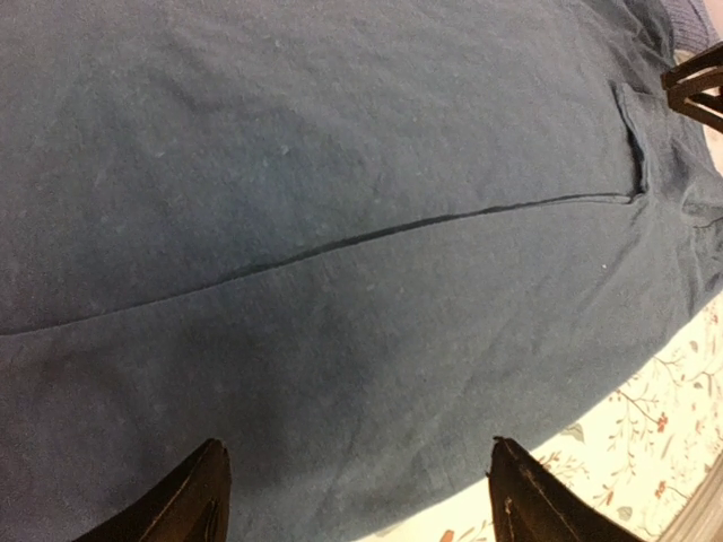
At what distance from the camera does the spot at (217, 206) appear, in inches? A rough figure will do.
5
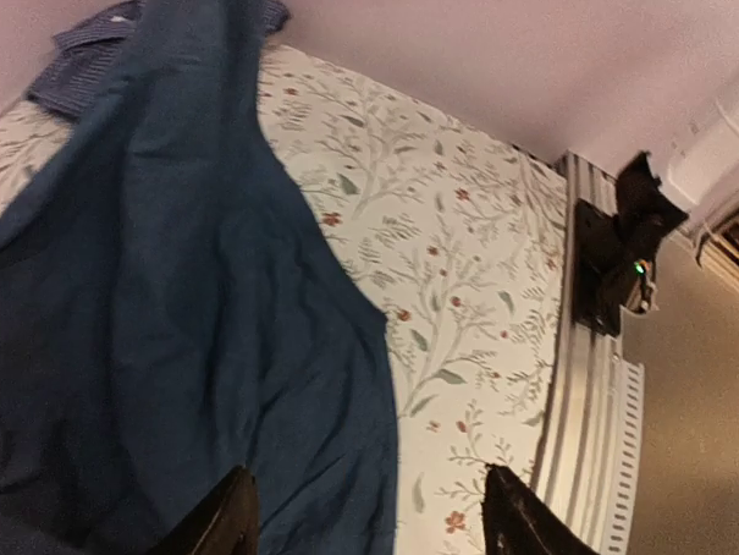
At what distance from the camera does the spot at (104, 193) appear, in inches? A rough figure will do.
13
